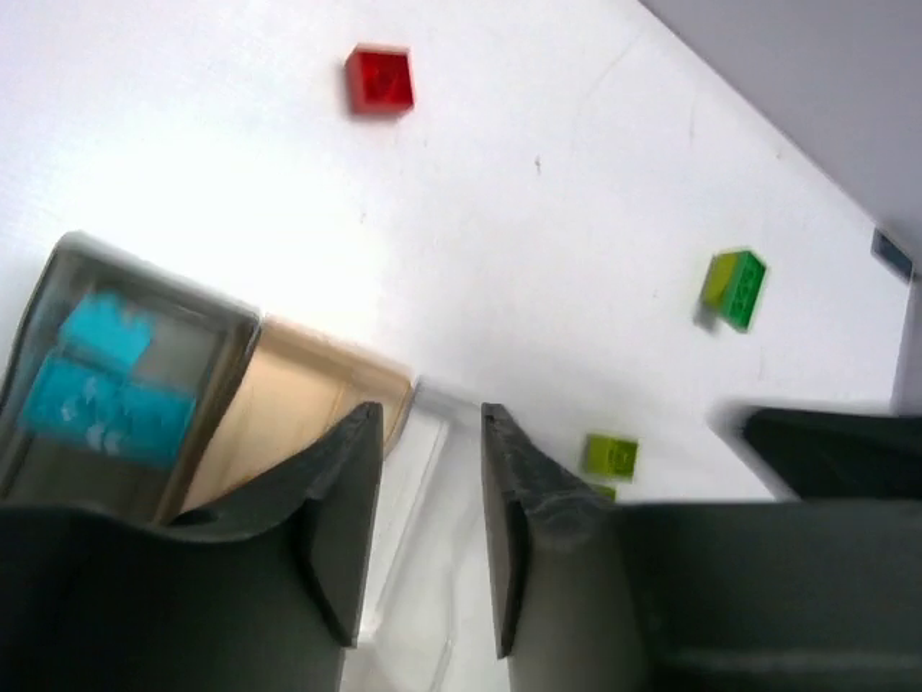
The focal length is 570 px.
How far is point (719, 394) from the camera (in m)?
0.501
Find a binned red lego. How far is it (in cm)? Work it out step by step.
Location: (379, 80)
Opposite edges: (379, 48), (379, 114)
Size in the image = 114 - 48 = 66 px
Actual size ≈ 3.6 cm
Distance = focal length × actual size / size in the image = 570 × 3.6 / 66 = 31.1 cm
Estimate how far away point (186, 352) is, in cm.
28.8
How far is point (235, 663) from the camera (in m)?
0.068
